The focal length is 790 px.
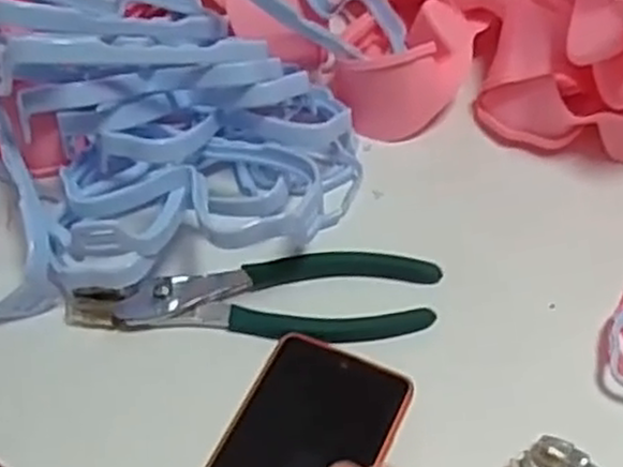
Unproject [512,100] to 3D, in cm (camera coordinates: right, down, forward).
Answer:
(13.0, -8.4, 50.9)

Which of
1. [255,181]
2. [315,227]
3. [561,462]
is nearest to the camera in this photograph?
[561,462]

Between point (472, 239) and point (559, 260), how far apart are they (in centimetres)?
6.1

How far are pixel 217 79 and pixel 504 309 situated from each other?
243mm

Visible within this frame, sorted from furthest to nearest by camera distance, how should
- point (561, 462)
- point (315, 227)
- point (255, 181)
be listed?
1. point (255, 181)
2. point (315, 227)
3. point (561, 462)

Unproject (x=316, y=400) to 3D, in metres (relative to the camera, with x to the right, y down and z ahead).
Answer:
(0.004, 0.087, 0.404)

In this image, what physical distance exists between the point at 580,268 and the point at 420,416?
0.15m

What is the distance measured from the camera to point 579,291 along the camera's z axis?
1.705ft

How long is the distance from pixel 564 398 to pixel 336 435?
195 mm

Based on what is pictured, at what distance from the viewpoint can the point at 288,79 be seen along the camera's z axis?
1.562 ft

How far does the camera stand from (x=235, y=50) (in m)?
0.46

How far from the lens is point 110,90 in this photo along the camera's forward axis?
17.74 inches

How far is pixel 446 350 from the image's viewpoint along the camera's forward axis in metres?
0.54

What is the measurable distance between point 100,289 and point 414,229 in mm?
216

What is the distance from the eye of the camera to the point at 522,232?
537mm

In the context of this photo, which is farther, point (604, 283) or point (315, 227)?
point (604, 283)

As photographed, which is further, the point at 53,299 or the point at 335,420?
the point at 53,299

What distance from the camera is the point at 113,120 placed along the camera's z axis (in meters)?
0.46

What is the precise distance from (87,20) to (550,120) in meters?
0.28

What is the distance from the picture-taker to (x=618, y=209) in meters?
0.52

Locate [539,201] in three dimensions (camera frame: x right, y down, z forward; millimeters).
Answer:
(157, -20, 534)

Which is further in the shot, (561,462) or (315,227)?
(315,227)

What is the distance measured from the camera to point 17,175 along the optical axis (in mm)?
452
